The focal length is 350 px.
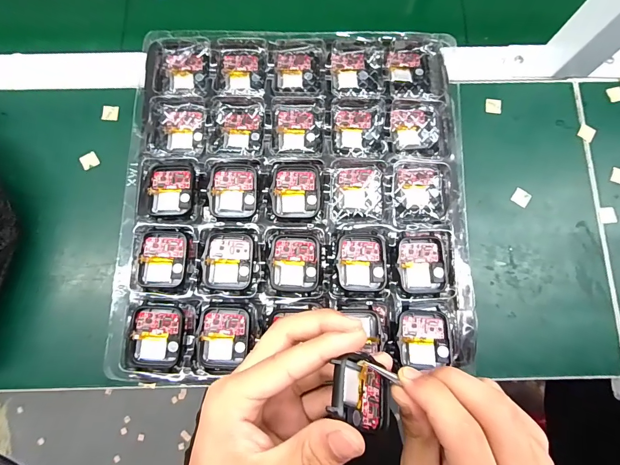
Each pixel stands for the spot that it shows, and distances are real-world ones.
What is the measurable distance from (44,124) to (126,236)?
0.205 meters

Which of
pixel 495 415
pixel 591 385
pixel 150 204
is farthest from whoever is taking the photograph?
pixel 591 385

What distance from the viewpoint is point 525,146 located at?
1.181 ft

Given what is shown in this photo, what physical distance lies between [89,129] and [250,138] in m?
0.190

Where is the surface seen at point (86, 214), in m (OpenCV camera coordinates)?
(-0.226, -0.019, 0.351)

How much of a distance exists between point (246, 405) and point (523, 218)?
310 mm

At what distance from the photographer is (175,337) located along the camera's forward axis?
256 millimetres

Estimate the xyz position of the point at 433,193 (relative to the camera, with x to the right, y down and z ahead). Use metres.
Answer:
(0.100, -0.031, 0.282)

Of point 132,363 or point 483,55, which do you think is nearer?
point 132,363

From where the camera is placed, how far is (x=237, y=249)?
0.882 feet

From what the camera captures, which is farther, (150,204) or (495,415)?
(150,204)

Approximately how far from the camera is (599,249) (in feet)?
1.110

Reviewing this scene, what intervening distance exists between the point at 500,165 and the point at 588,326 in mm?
173

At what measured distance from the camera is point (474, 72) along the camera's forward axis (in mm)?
374

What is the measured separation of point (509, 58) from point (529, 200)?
156 millimetres

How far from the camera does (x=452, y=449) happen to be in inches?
6.66

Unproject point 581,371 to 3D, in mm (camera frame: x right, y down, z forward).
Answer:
(248, 127, 319)

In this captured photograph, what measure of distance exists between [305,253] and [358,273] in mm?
42

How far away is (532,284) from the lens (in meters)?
0.332

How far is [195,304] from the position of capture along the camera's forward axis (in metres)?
0.271

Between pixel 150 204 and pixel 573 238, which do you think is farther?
pixel 573 238

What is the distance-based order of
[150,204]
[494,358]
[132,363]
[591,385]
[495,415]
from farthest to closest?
[591,385], [494,358], [150,204], [132,363], [495,415]

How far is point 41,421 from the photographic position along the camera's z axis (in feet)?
3.046
